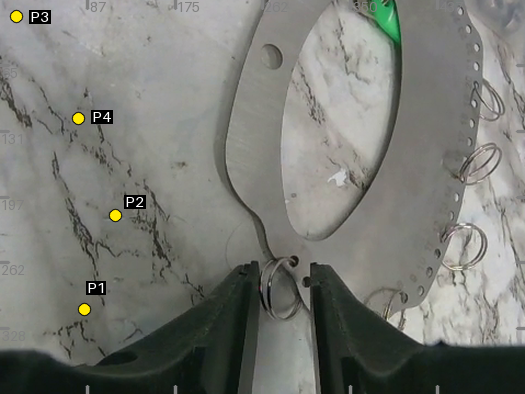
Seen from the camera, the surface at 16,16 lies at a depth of 5.3 inches.
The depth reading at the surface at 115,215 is 5.5 inches.
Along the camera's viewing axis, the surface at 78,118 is 5.4 inches out.
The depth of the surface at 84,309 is 5.2 inches.
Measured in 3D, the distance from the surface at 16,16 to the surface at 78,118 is 1.3 inches.
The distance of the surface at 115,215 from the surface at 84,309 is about 1.2 inches.
